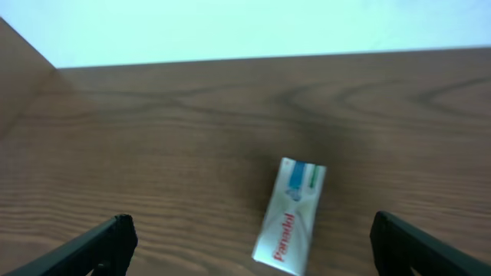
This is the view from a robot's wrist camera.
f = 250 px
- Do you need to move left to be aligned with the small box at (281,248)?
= No
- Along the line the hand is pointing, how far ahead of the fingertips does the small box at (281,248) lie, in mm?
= 107
